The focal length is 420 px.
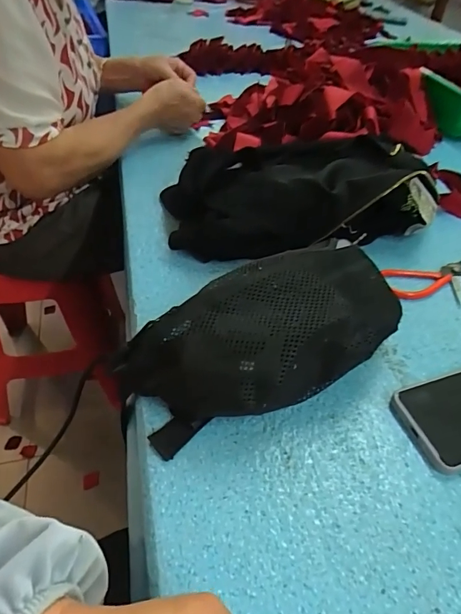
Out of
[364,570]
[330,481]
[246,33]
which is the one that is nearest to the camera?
[364,570]

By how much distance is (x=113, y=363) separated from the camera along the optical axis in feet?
1.185

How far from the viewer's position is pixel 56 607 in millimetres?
208

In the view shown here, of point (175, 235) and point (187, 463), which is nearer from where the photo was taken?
point (187, 463)

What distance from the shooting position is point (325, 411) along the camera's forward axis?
372 millimetres

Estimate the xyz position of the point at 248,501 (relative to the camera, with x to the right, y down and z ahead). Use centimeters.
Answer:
(1.3, 14.5, 31.4)

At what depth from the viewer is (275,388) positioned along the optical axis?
31.5 centimetres

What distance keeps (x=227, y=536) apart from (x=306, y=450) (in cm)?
9.2

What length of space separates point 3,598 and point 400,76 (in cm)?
86.7

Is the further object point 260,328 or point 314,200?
point 314,200

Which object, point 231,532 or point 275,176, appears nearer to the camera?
point 231,532

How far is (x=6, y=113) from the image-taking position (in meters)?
0.504

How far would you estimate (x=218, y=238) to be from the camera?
19.44 inches

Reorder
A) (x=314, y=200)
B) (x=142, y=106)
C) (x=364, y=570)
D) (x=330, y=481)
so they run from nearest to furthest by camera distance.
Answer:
(x=364, y=570) → (x=330, y=481) → (x=314, y=200) → (x=142, y=106)

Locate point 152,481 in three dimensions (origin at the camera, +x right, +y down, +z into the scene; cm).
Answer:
(-6.0, 13.4, 32.2)

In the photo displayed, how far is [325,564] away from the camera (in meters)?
0.287

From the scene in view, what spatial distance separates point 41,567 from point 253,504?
152 mm

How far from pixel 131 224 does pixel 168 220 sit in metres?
0.048

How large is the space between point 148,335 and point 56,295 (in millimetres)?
619

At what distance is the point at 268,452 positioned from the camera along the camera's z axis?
0.342 m

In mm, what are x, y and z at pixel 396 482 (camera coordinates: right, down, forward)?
(130, 137, 328)

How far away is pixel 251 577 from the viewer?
0.280 m

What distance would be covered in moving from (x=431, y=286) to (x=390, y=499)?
0.864 ft
